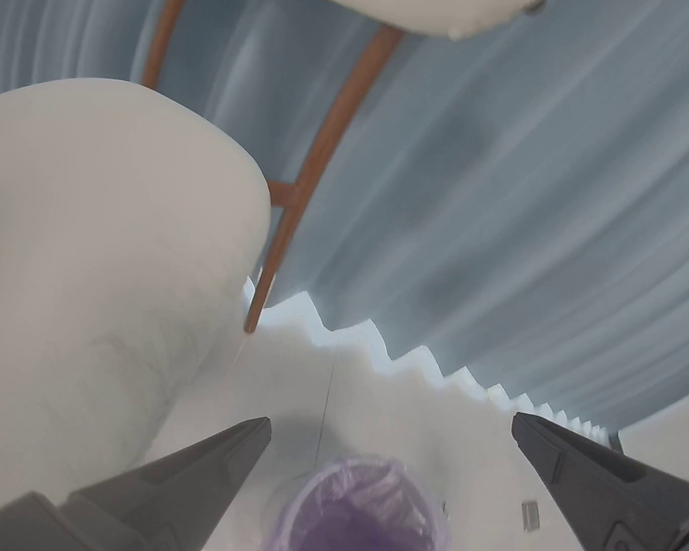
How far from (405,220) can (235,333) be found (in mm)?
450

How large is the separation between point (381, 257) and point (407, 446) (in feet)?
1.636

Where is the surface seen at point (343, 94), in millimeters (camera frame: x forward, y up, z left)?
(246, 191, 7)

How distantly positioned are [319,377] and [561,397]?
1.061 metres

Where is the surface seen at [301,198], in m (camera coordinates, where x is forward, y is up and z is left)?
(0.337, 0.100, 0.057)

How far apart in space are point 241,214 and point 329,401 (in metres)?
0.518

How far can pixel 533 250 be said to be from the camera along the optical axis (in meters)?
0.410

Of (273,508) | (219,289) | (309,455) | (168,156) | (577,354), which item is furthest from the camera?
(577,354)

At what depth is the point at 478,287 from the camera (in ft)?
1.645

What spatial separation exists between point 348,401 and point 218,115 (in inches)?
25.45

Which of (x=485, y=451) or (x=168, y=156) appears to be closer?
(x=168, y=156)

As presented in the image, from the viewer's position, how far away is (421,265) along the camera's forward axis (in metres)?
0.564

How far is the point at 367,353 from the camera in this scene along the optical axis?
0.730m

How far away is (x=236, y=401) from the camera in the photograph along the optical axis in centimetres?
49.2

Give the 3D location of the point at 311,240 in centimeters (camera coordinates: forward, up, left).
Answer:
(51.5, 6.9, 6.5)

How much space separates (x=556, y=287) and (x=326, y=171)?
581mm

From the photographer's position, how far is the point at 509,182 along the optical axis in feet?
1.327

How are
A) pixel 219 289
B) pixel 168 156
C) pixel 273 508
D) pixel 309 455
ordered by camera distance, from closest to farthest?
pixel 219 289 < pixel 168 156 < pixel 273 508 < pixel 309 455

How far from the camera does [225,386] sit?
50.1 centimetres

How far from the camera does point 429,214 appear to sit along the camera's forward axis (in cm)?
41.3

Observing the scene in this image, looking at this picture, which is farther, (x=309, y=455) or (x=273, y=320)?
(x=273, y=320)

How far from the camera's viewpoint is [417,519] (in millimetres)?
267
